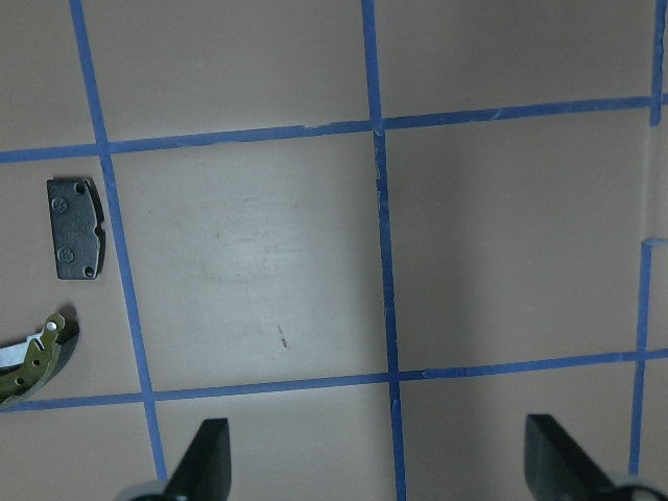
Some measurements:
pixel (61, 377) depth from viewpoint (cm) ... 46.8
pixel (265, 346) depth (from camera) (cm) ... 46.3
straight-line distance pixel (265, 346) to pixel (117, 346) (cm) ... 14.1
